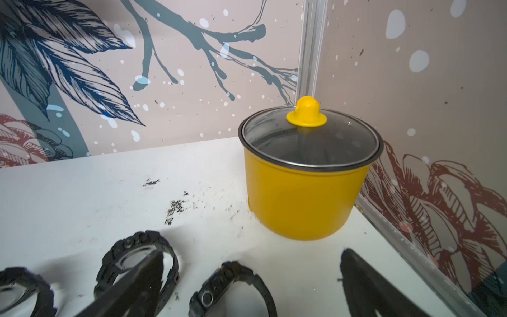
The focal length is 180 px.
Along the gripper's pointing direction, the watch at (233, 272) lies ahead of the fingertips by 0.040 m.
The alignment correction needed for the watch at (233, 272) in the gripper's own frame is 0.018 m left and 0.075 m down.
